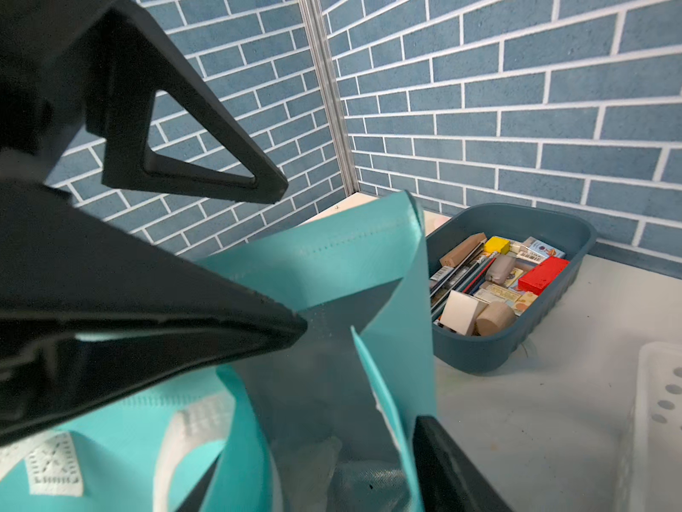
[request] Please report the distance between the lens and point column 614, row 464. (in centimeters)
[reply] The depth is 22.4 cm.
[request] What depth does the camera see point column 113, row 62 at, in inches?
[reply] Depth: 3.7 in.
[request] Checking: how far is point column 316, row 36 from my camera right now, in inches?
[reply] About 27.2 in from the camera.
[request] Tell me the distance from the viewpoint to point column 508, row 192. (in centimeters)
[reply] 49.7 cm or so.
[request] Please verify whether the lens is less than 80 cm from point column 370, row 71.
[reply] Yes.
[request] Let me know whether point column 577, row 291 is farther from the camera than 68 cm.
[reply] No.
